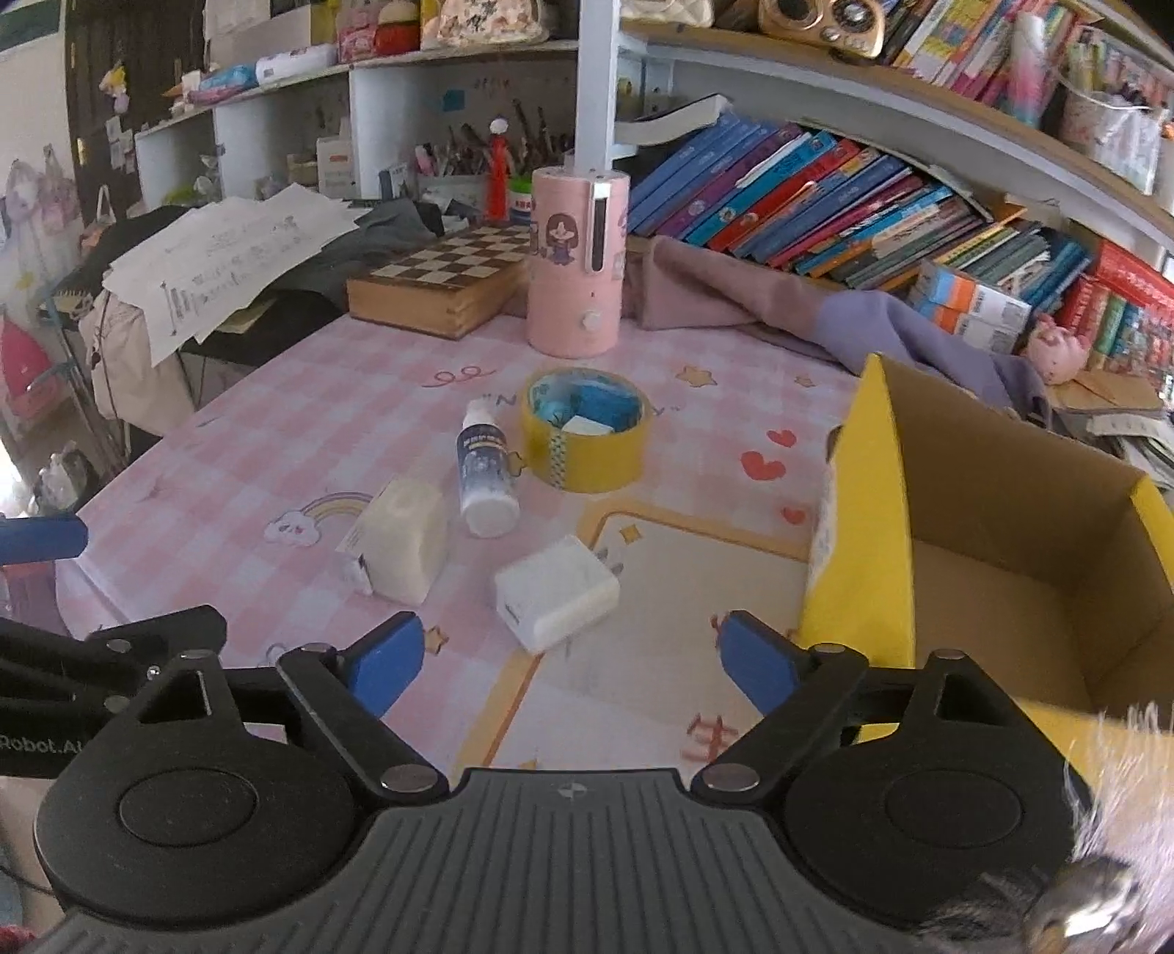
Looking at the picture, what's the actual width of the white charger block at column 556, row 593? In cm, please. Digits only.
5.8
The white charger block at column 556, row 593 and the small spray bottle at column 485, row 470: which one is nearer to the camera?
white charger block
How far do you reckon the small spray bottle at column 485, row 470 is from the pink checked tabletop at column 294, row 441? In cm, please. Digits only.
17.8
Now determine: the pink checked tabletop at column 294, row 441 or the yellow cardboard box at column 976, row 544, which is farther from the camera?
pink checked tabletop
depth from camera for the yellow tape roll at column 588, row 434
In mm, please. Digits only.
358
